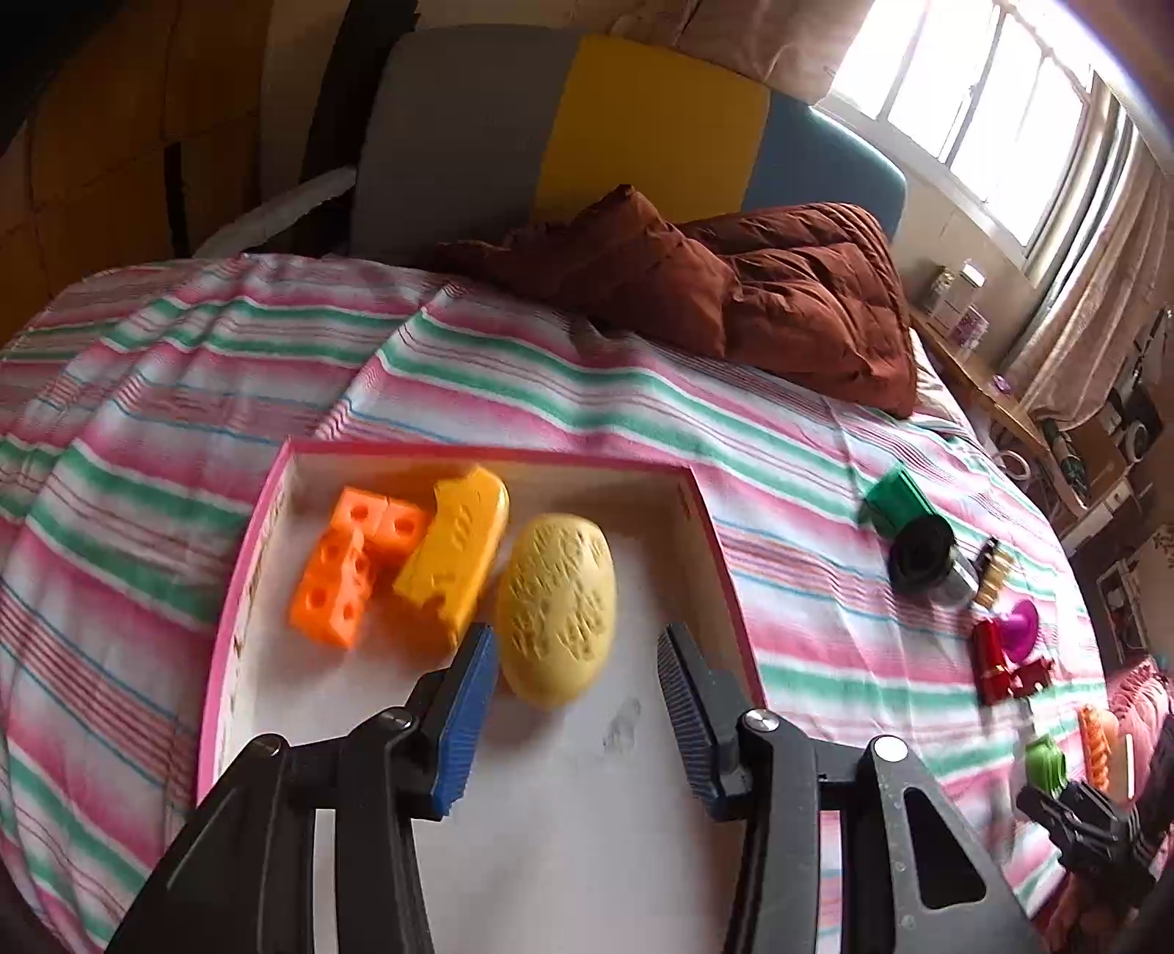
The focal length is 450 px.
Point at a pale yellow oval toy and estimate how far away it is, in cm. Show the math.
Position in the image: (558, 610)
Edges: (491, 612), (616, 612)
Size in pixels = 616 - 491 = 125 px
Real size ~ 4.4 cm
Depth = focal length * real size / size in pixels = 450 * 4.4 / 125 = 15.8 cm
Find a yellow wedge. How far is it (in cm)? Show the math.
Position in the image: (456, 558)
Edges: (422, 539), (491, 568)
Size in pixels = sqrt((491 - 422)**2 + (568 - 539)**2) = 75 px
Real size ~ 2.8 cm
Depth = focal length * real size / size in pixels = 450 * 2.8 / 75 = 16.8 cm
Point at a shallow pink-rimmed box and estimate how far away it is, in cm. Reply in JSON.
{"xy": [478, 452], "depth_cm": 18.7}
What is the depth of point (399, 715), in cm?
7.7
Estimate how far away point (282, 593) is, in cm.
15.3
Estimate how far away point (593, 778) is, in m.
0.142
